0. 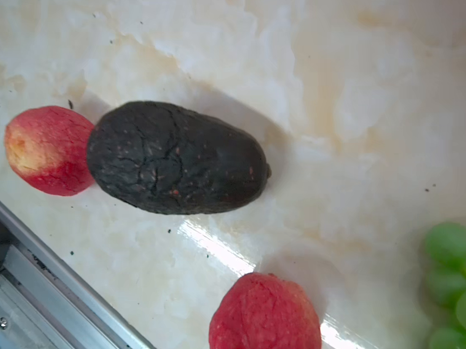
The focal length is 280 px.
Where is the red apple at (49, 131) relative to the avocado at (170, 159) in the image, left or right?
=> left
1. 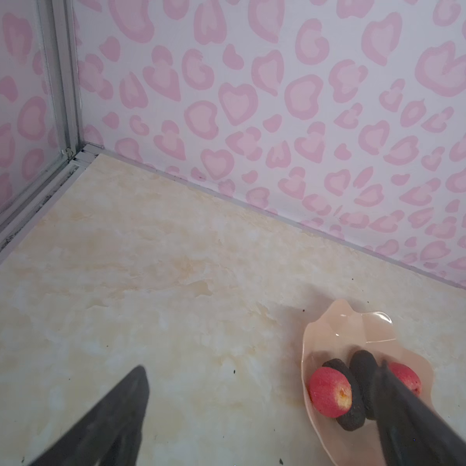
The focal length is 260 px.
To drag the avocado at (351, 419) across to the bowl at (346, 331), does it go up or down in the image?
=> up
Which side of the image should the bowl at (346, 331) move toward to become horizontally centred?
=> left
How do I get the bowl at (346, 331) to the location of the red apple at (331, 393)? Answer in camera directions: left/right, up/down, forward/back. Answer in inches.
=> 3 to the left, then 1 down, then 5 back
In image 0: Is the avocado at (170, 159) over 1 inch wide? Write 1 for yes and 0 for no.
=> 1
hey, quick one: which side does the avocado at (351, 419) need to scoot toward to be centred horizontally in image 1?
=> left
